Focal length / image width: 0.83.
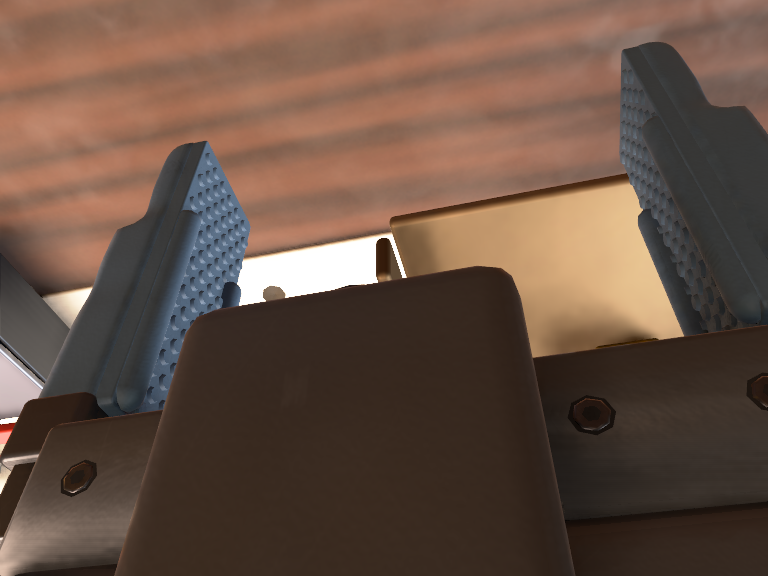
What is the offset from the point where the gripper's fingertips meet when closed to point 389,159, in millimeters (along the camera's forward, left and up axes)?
(195, 4, 36)

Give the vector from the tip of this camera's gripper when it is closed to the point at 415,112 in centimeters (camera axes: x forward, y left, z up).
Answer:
(17.4, -0.9, 5.6)

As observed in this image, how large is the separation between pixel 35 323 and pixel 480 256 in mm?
319

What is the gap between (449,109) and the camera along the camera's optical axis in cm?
32.7

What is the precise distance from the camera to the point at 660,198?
0.122 metres

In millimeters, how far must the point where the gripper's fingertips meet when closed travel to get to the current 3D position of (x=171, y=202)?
58

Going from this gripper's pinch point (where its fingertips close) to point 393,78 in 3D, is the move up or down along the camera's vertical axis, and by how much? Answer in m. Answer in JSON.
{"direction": "up", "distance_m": 0.069}

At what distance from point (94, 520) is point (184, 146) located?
0.099 m

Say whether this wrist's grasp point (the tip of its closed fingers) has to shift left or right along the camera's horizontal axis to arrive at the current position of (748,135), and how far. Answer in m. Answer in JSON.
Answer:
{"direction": "right", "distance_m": 0.053}

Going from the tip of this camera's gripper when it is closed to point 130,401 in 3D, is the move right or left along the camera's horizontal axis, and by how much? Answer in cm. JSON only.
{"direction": "left", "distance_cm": 4.8}

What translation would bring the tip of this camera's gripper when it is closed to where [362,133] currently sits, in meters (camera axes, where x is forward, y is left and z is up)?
(0.183, 0.019, 0.048)

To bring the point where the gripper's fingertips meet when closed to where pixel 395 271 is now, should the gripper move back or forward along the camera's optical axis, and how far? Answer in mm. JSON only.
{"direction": "forward", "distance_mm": 56}

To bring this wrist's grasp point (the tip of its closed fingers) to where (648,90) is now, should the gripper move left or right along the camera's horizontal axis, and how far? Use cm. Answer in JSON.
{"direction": "right", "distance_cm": 4.3}

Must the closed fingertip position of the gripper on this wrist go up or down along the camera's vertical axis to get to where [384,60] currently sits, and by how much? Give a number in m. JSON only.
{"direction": "up", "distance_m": 0.076}

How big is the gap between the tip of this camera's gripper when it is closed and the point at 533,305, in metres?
0.112

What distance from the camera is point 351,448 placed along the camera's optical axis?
0.152ft

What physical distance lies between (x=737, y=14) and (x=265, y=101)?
0.226 meters

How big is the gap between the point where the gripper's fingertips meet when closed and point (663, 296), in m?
0.138

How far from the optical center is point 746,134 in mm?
107

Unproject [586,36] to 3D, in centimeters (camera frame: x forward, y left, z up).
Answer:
(29.9, -9.5, 11.8)
